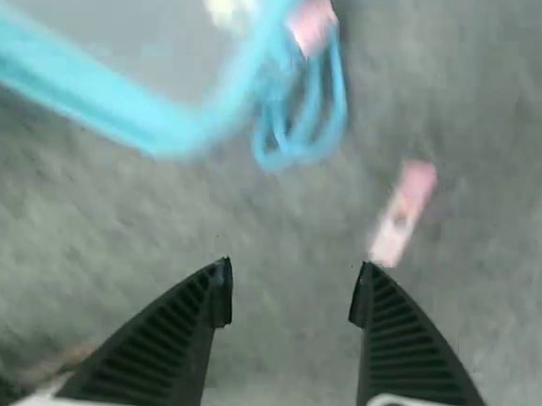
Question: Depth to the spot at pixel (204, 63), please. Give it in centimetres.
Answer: around 22.3 centimetres

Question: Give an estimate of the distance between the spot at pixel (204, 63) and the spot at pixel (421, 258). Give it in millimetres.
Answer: around 168 millimetres

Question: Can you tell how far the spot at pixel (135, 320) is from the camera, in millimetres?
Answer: around 100 millimetres

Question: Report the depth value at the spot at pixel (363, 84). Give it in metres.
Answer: around 0.230 metres

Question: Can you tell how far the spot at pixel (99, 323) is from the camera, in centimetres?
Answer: around 25.9 centimetres

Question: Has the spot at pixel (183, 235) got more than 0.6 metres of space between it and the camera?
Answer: no

